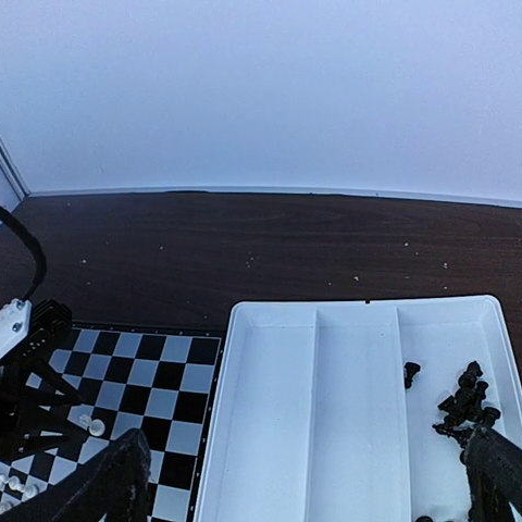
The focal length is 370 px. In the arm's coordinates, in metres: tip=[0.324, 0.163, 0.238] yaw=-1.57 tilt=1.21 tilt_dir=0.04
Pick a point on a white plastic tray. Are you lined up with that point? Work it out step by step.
White plastic tray: pixel (321, 439)
Spot straight below the gripper: (340, 521)
Error right in the picture ≈ -0.015 m
Error up in the picture ≈ 0.076 m
Picture right, in the arm's axes = (cos(yaw), sin(yaw)) = (cos(-1.57), sin(-1.57)) = (0.001, -1.000)
Picture up, in the arm's axes = (-sin(yaw), cos(yaw)) = (1.000, 0.001)
Move = error right × picture right + error up × picture up = -0.015 × (0.001, -1.000) + 0.076 × (1.000, 0.001) = (0.076, 0.015) m
Goal = tip + move = (0.324, 0.163) + (0.076, 0.015) = (0.400, 0.178) m
Distance to move = √(0.076² + 0.015²) = 0.077 m
Lined up (within 0.02 m)? 0.077 ≥ 0.02, so no
